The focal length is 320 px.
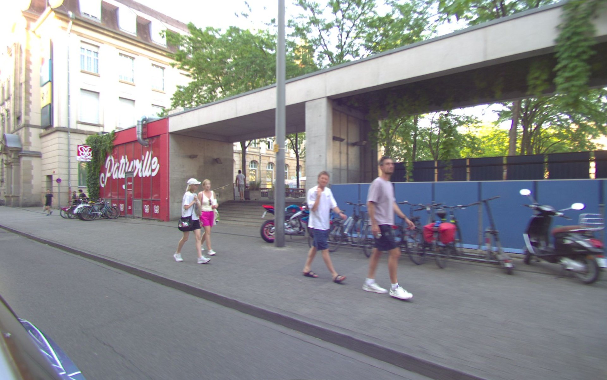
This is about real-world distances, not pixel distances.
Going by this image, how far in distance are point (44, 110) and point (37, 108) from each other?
1.76 ft

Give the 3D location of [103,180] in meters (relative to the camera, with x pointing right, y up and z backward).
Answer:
(-12.69, 0.49, -20.45)

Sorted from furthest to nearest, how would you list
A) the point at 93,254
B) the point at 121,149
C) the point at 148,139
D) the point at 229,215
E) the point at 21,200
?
the point at 21,200 > the point at 121,149 > the point at 148,139 > the point at 229,215 > the point at 93,254

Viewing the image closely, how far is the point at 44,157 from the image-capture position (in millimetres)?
31436

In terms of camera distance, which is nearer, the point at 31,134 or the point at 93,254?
the point at 93,254

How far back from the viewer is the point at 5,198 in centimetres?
3335

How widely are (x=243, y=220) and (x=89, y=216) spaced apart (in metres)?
9.75

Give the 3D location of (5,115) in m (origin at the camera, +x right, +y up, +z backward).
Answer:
(-37.29, 9.11, -40.06)

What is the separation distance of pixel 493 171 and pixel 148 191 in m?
15.6

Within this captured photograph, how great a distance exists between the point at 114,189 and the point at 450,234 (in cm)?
1955

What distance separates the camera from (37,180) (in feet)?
104

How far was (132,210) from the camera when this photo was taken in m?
17.7

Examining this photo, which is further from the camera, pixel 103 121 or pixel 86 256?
pixel 103 121

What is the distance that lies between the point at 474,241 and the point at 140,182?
16172 mm

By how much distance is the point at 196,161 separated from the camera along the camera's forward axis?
1640 centimetres

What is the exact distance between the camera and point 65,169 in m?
29.1

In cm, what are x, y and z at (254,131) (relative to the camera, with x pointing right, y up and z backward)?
(-230, 289, -1626)

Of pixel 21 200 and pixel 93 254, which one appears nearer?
pixel 93 254

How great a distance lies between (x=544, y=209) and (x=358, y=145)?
6923mm

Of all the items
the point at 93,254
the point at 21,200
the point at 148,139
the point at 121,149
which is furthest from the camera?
the point at 21,200

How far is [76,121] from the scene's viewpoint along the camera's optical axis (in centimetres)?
2975

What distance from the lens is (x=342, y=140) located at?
34.7 ft

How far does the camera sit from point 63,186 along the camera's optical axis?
2888cm
